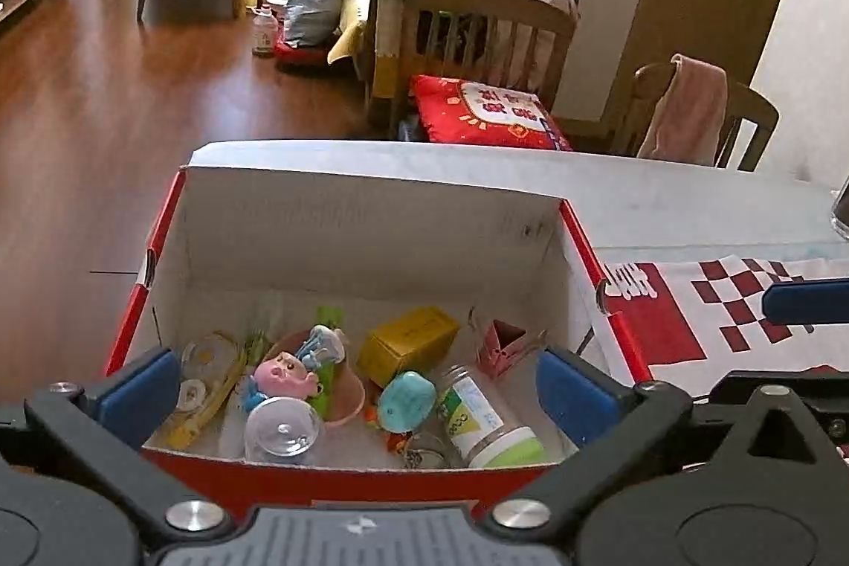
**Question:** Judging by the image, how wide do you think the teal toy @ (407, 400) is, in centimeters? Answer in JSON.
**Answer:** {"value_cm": 4.0}

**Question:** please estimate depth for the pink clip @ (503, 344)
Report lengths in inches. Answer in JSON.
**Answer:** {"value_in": 14.2}

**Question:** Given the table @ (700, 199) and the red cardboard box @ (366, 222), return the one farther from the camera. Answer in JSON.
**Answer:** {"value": "table"}

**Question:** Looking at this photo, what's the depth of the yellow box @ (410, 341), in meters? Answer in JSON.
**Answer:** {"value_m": 0.349}

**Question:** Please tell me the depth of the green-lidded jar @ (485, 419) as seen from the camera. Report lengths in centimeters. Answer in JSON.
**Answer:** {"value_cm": 30.6}

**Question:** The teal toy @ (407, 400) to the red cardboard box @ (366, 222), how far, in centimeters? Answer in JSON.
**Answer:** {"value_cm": 13.2}

